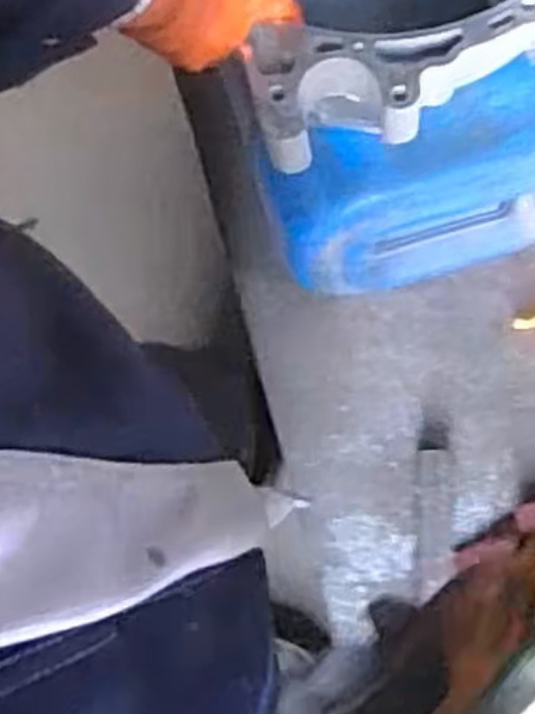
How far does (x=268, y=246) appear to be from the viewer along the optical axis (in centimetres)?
93.5

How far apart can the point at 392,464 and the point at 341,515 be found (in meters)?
0.059

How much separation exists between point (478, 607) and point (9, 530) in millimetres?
230

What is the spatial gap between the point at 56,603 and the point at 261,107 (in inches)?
15.89

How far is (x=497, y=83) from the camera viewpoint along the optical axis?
679 millimetres

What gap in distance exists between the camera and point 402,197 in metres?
0.712

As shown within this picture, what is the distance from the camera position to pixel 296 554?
0.899 metres

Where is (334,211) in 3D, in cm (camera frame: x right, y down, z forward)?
(4.8, -10.4, 72.9)

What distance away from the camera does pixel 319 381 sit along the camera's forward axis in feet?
3.043

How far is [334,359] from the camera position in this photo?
3.048 feet

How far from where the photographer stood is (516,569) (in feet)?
1.305

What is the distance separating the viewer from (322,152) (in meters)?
0.714

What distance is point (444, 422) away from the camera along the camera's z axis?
35.54 inches

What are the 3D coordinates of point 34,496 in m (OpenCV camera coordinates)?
(-0.049, 0.028, 0.233)

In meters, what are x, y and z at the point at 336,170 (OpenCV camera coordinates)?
(0.048, -0.131, 0.715)
